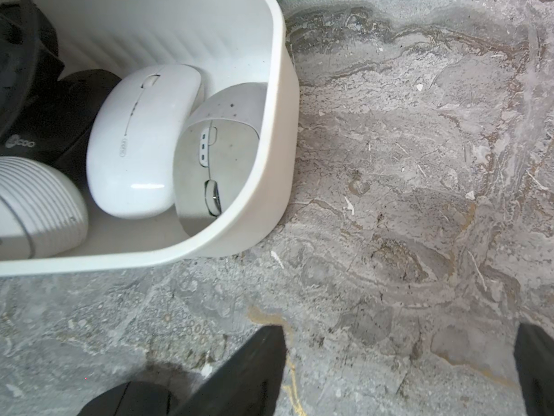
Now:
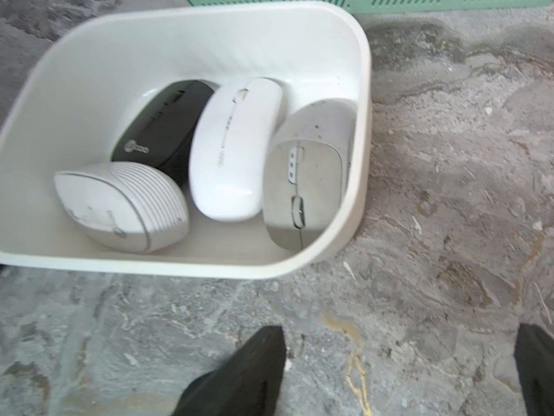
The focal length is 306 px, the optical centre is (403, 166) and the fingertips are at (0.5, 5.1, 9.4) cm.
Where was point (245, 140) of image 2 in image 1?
[153, 127]
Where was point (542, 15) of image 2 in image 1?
out of view
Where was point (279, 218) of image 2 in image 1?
[192, 206]
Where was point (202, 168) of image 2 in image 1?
[102, 159]
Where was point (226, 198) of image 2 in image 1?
[131, 192]
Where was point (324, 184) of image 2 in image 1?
[240, 164]
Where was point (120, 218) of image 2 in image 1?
out of view
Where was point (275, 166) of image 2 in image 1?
[186, 150]
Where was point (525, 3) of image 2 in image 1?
out of view
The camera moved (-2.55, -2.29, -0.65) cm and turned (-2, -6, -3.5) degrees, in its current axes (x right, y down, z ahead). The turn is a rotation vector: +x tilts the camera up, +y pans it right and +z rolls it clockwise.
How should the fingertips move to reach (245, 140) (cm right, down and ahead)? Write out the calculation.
Match in image 1: (153, 127)
Lens distortion: small
With the camera's turn undone = (153, 127) rotated by (2, 6, 3.5) degrees = (204, 106)
Shift in x = 204 - 245 = -41 px
Pixels from centre = 204 - 403 = -199 px
Depth = (focal length * move right - pixels from centre * move ahead) / shift = (306 * (-2.55) - (-199) * (-0.65)) / (-41) = (-780.3 - 129.35) / (-41) = -909.65 / (-41) = 22.2 cm
Right of the camera = (x - centre x) * depth / focal length = (245 - 403) * 22.2 / 306 = -11.5 cm
Down from the camera = (y - centre y) * depth / focal length = (140 - 166) * 22.2 / 306 = -1.9 cm
From the fingertips = (right, down, depth) - fingertips = (-11.5, -1.9, 22.2) - (0.5, 5.1, 9.4) = (-12.0, -7.0, 12.8) cm
Between the fingers? no
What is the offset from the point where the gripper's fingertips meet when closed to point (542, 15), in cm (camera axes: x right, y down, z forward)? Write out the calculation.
Match in image 1: out of view, so can't triangulate
Estimated depth ~ 25.8 cm
Right of the camera ~ 11.9 cm
Down from the camera ~ -11.9 cm
From the fingertips = (right, down, depth) - fingertips = (11.9, -11.9, 25.8) - (0.5, 5.1, 9.4) = (11.4, -17.0, 16.4) cm
Between the fingers? no
